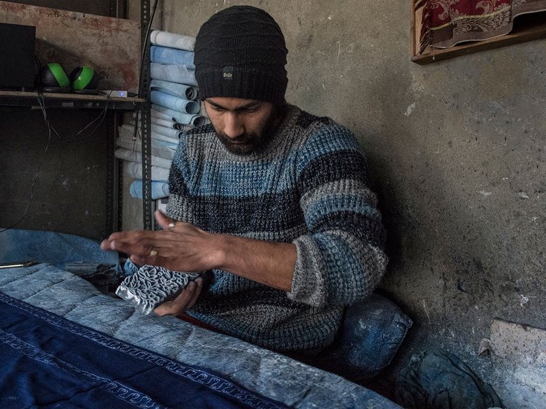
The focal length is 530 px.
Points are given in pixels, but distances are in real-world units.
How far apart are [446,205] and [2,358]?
121 cm

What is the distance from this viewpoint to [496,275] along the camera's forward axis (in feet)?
4.54

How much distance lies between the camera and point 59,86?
2985mm

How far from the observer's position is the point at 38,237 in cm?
375

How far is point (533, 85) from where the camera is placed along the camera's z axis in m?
1.25

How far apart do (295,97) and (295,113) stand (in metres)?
0.59

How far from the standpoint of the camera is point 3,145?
3.75 metres

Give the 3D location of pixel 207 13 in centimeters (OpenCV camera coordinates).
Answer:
(-38, -111, 305)

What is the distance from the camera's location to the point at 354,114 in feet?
6.14

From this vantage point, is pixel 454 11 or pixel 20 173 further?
pixel 20 173

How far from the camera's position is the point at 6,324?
4.65 feet

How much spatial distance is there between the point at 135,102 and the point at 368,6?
183 centimetres

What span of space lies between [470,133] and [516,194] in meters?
0.22

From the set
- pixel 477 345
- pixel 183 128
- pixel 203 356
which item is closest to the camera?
pixel 203 356

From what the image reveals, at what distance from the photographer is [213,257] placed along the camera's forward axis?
3.76 feet

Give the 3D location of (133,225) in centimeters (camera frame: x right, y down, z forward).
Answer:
(-105, 16, 396)

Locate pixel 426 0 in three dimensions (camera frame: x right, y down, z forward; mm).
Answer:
(428, -569, 1471)

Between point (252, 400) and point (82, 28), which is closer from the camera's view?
point (252, 400)

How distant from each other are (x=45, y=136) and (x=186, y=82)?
4.88 feet

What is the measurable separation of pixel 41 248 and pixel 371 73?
2.88 m

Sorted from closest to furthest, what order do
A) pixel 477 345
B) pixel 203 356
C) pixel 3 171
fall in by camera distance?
pixel 203 356
pixel 477 345
pixel 3 171

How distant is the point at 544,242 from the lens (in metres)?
1.26
